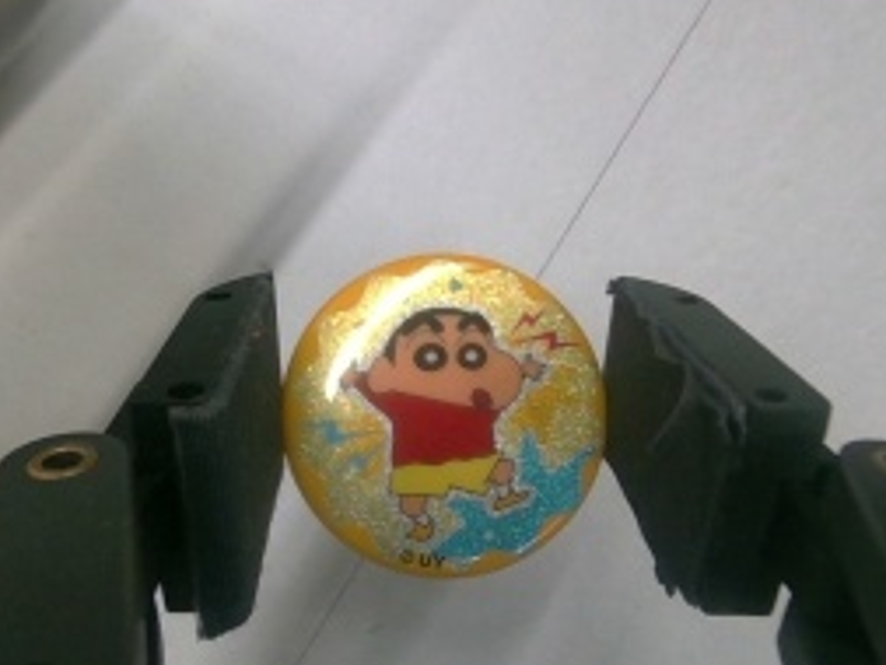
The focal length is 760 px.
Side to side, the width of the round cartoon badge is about 39 millimeters.
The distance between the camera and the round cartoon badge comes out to 92 millimeters.
